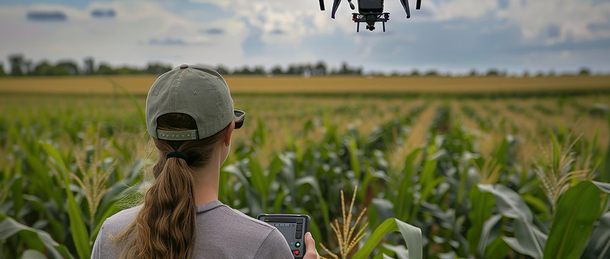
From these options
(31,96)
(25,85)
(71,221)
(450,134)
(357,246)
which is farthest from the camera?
(25,85)

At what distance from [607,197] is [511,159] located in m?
3.66

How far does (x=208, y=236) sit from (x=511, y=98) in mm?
38188

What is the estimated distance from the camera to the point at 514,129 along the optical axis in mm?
12943

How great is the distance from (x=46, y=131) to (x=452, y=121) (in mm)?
17901

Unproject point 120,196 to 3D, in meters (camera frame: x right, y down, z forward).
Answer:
(-0.76, 0.28, 1.98)

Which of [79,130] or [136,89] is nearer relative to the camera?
[79,130]

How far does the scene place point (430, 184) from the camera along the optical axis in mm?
3897

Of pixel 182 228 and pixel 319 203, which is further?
pixel 319 203

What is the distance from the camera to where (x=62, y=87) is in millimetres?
28019

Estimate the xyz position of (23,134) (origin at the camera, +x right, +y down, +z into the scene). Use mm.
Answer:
(-4821, 78, 8317)

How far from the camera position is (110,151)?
4.56m

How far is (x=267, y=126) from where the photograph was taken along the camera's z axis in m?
11.4

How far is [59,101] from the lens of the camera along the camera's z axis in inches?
738

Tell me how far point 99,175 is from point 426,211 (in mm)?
2786

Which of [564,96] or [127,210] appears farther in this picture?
[564,96]

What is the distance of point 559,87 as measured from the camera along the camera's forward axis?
34146 millimetres

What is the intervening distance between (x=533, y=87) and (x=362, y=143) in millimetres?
32643

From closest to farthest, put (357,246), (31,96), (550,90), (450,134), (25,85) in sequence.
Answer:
(357,246), (450,134), (31,96), (25,85), (550,90)

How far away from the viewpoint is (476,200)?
11.6ft

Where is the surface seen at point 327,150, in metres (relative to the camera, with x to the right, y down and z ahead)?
(0.33, 0.31, 6.97)

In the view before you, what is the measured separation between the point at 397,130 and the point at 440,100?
23.9m

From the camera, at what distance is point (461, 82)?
44.9 meters
